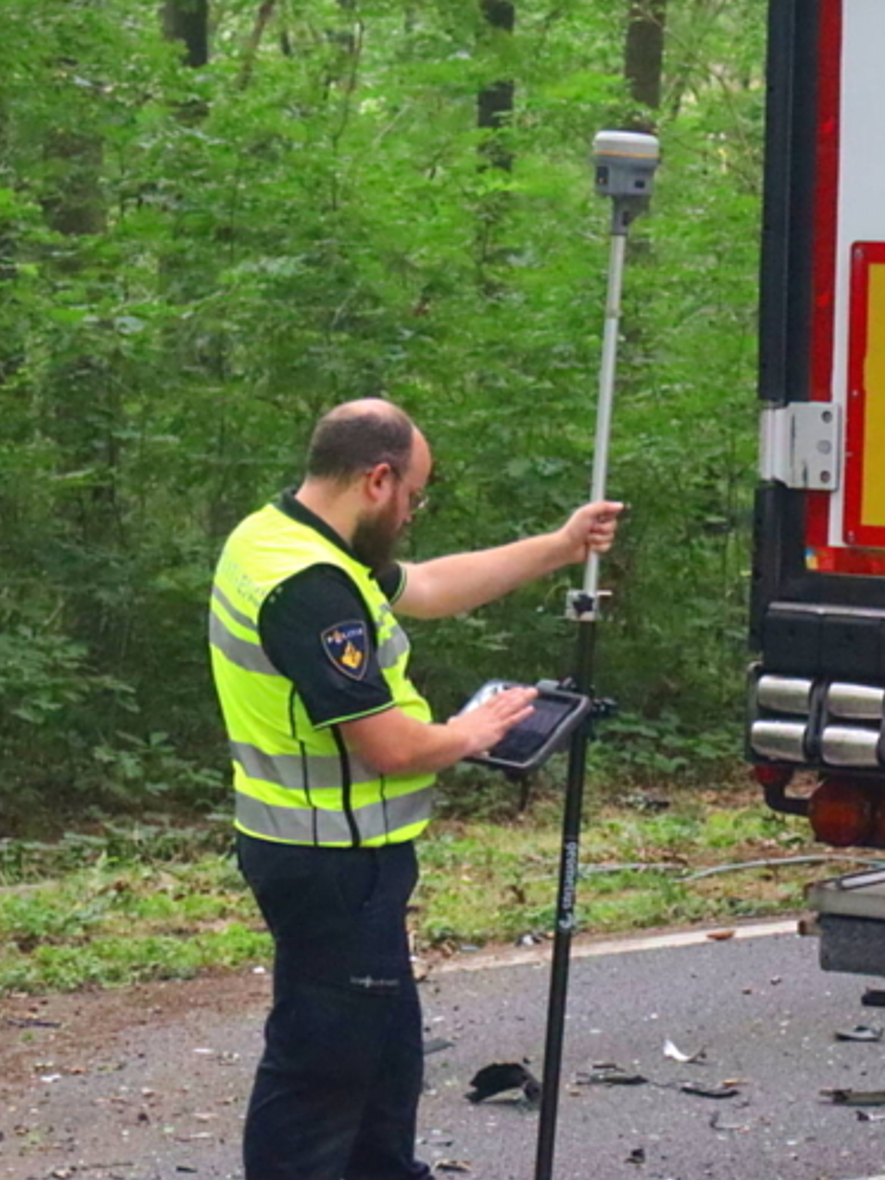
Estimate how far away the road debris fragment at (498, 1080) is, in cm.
702.7
